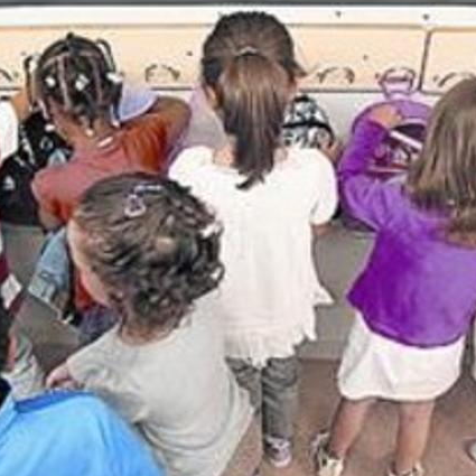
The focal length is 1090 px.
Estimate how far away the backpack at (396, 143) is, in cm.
190.6
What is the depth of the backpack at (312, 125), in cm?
194.0
